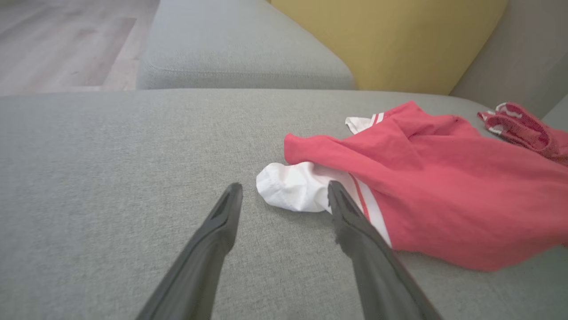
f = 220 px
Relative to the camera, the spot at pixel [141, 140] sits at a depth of 218 mm.
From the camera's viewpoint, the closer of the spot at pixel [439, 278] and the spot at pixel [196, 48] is the spot at pixel [439, 278].
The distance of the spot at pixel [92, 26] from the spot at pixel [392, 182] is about 2198 mm.
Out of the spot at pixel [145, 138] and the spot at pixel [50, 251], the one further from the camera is the spot at pixel [145, 138].
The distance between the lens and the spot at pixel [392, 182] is 162 mm.
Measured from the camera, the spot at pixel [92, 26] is 1454 mm away.
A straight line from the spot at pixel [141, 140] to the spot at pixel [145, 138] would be 5 mm long.
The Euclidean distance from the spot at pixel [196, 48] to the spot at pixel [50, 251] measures 483 mm.
